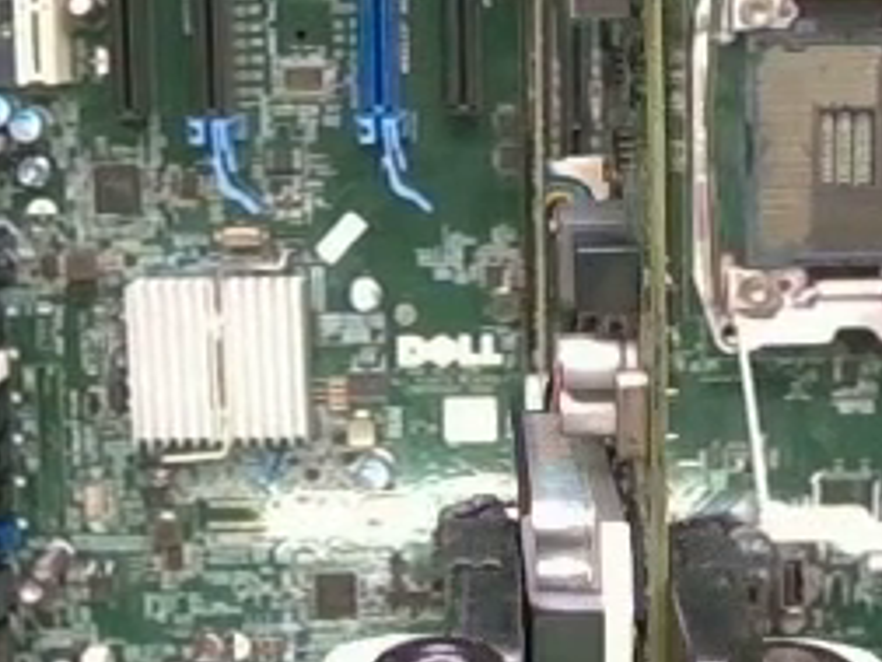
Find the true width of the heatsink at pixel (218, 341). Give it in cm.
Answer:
4.4 centimetres
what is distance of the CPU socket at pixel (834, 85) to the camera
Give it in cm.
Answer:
34.2 centimetres
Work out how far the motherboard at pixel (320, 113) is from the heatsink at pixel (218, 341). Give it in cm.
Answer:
6.1 centimetres
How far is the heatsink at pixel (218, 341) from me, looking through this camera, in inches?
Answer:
13.4 inches
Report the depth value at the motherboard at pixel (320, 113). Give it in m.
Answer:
0.343 metres
